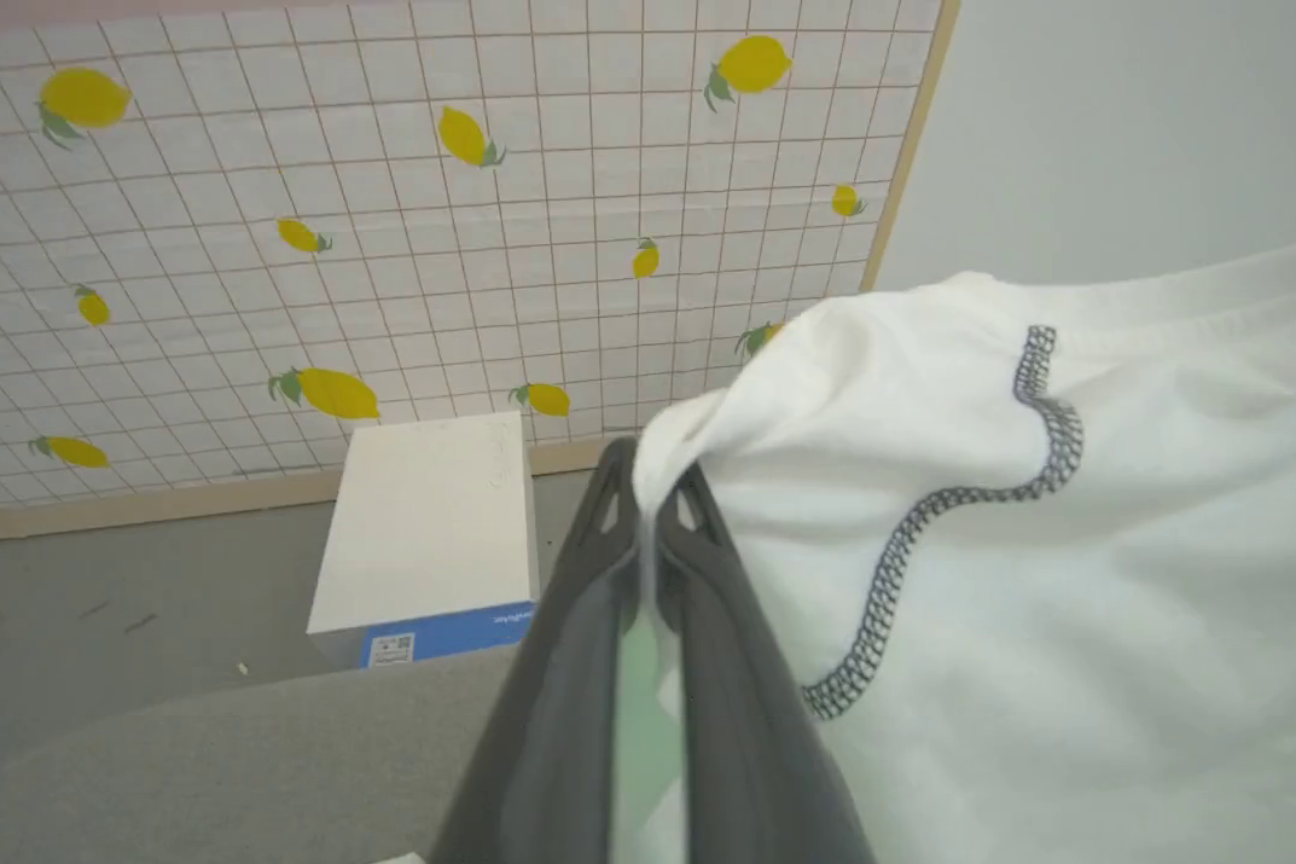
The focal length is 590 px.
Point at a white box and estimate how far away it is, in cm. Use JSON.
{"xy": [435, 520], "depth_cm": 68.0}
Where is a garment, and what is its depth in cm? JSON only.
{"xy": [1063, 581], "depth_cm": 14.9}
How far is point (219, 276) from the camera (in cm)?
60.9
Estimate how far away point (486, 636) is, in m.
0.586
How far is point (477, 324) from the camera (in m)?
0.708
